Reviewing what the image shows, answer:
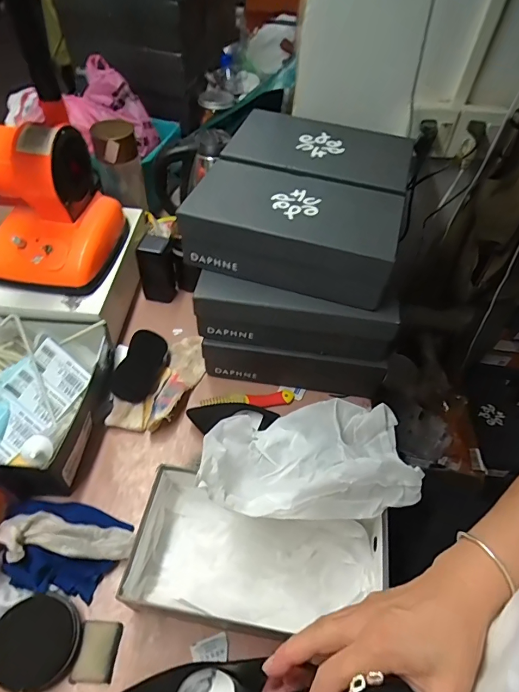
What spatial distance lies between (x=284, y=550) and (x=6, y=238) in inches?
24.48

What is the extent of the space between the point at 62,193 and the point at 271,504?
1.804 ft

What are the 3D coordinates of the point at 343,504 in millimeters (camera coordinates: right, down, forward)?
(100, 188, 499)

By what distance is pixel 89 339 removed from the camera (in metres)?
0.72

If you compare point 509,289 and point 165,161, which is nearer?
point 165,161

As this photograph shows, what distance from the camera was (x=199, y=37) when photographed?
3.193 ft

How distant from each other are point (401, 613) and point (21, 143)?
716 millimetres

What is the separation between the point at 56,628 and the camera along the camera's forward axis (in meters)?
0.49

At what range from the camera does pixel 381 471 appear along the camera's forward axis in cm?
50.5

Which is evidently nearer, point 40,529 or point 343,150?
point 40,529

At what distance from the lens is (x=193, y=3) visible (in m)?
0.92

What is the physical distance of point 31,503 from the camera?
56.3 centimetres

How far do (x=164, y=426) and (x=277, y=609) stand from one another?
302mm

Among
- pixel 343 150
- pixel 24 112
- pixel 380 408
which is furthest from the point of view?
pixel 24 112

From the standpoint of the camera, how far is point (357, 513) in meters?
0.51

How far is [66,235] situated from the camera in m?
0.68

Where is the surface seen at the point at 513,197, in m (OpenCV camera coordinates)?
(0.491, -0.288, 0.812)

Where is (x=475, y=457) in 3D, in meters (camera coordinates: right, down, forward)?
(0.510, 0.263, 0.993)

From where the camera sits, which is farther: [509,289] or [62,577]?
[509,289]

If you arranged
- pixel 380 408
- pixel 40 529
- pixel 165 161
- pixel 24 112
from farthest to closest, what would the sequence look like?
pixel 24 112 > pixel 165 161 > pixel 380 408 > pixel 40 529

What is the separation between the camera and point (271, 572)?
53.5cm

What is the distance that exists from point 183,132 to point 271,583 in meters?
0.98
